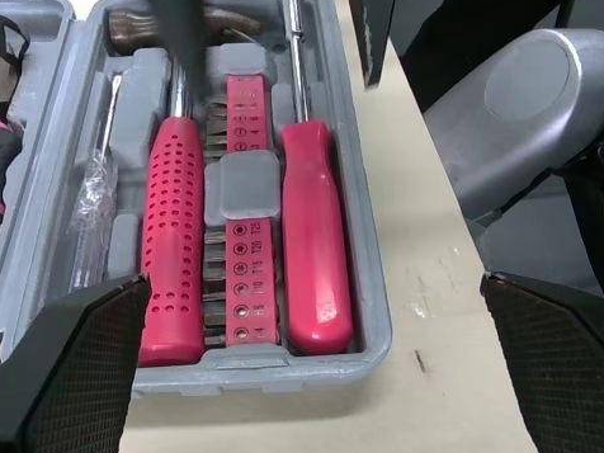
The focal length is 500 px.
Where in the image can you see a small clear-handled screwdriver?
(93, 197)

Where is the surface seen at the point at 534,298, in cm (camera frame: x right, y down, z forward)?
(3.7, 1.2, 8.1)

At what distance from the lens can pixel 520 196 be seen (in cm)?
36.5

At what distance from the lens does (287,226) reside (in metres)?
0.175

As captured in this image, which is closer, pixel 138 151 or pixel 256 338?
pixel 256 338

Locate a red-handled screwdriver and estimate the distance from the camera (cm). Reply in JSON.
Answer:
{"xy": [311, 232], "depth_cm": 17.2}

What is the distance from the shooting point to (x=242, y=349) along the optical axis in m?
0.151

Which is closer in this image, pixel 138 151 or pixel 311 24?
pixel 138 151

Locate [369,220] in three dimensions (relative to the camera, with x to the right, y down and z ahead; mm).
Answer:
(24, -2, 176)

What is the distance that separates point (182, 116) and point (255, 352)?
11.1 cm

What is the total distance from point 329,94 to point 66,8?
0.141m

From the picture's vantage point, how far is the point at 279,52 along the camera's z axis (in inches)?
9.89

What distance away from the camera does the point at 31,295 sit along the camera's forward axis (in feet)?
0.517

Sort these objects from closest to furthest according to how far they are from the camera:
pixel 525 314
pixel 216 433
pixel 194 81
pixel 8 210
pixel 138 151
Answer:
pixel 525 314, pixel 194 81, pixel 216 433, pixel 8 210, pixel 138 151

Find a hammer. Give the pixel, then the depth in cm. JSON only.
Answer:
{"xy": [174, 232], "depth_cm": 17.6}

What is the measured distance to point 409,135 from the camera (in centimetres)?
22.9

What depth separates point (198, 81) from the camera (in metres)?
0.114

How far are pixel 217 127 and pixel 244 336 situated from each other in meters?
0.096

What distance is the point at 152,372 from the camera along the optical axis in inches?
5.72

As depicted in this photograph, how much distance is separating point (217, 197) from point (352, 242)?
55 mm
